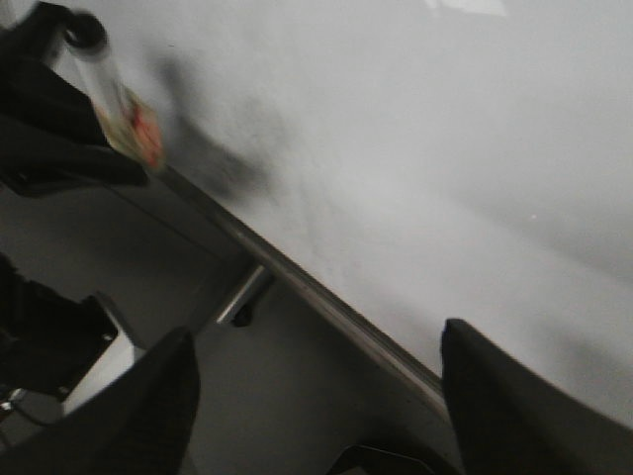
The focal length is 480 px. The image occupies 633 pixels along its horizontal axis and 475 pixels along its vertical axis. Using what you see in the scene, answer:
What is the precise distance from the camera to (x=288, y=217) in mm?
310

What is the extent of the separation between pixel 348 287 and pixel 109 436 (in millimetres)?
217

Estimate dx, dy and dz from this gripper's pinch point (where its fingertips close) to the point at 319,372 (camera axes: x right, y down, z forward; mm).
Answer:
(-2, 345, 1140)

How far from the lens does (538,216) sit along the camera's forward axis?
17.4 centimetres

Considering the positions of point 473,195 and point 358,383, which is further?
point 358,383

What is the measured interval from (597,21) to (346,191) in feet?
0.452

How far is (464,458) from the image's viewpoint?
10.3 centimetres

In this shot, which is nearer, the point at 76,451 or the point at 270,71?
the point at 76,451

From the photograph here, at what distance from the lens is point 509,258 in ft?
0.621

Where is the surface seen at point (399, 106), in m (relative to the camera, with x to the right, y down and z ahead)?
(0.034, -0.052, 0.208)

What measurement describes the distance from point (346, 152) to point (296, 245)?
90 millimetres

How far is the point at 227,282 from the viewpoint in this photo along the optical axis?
1468 mm

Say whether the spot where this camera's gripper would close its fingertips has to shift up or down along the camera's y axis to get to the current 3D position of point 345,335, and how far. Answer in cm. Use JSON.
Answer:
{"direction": "down", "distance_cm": 3.3}

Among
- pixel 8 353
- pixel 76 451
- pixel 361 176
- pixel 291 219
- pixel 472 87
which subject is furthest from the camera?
pixel 8 353

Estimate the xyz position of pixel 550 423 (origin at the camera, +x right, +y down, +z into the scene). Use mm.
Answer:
(34, 29, 72)

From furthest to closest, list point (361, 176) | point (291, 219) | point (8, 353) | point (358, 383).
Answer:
point (358, 383) → point (8, 353) → point (291, 219) → point (361, 176)

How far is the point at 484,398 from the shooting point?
9.1cm

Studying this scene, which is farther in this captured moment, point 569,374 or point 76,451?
point 569,374

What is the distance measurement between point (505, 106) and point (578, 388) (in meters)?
0.109

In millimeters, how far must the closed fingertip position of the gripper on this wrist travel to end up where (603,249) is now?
105

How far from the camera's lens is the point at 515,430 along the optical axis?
0.259ft

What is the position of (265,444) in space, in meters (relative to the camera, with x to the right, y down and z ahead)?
(-0.141, 0.558, 1.250)

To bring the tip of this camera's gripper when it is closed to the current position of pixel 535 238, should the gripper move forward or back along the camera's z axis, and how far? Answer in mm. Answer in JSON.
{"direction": "forward", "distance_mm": 61}

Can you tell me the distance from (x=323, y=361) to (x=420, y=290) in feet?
3.540

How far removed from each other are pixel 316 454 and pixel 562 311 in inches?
44.03

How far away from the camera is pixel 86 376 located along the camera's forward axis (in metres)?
0.518

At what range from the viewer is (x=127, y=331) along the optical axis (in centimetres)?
53.3
